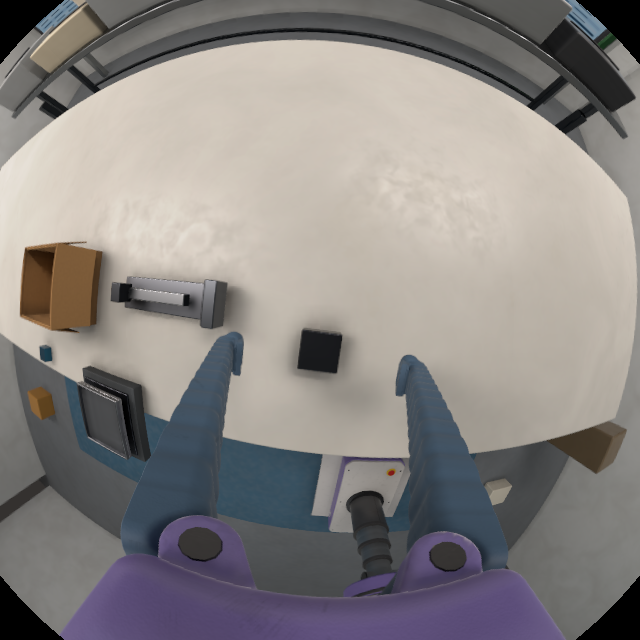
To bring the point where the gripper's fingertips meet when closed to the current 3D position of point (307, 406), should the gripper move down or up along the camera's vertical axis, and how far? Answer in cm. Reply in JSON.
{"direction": "down", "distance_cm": 9.1}

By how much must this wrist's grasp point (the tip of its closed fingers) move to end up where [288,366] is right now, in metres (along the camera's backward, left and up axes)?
(-0.090, 0.051, -0.022)

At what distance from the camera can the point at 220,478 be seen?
1.255 m

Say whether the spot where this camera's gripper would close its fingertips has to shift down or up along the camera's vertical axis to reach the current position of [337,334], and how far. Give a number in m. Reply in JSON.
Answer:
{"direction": "up", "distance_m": 0.032}

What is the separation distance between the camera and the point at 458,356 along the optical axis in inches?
15.22

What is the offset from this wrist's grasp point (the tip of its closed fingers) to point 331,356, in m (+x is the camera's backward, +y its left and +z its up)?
(-0.058, -0.016, -0.001)

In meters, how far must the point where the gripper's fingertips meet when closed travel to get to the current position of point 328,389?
0.111

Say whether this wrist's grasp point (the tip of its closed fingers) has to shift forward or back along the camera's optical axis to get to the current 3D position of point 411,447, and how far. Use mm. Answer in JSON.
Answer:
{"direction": "back", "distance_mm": 169}

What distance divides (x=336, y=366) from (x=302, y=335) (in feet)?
0.222

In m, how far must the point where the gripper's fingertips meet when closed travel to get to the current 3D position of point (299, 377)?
0.105

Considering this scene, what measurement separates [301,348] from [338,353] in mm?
54

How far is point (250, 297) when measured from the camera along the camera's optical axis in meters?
0.380

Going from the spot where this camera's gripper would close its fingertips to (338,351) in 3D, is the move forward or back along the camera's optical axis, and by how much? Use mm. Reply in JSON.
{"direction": "forward", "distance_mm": 57}

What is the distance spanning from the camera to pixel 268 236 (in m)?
0.373

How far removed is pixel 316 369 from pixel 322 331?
5.7cm

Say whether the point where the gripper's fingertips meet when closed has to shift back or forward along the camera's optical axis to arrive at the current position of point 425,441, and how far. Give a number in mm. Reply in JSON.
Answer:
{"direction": "back", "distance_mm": 199}

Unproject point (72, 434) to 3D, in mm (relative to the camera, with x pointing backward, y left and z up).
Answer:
(-1273, 2299, -1064)

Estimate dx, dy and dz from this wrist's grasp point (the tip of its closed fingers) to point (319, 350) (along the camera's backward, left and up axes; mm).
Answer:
(-57, 2, 8)

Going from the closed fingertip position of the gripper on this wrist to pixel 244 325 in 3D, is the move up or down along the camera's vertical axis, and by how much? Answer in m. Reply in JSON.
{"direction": "up", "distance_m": 0.044}

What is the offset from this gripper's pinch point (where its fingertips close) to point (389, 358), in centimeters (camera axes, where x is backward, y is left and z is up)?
(-8.8, -11.2, -1.0)
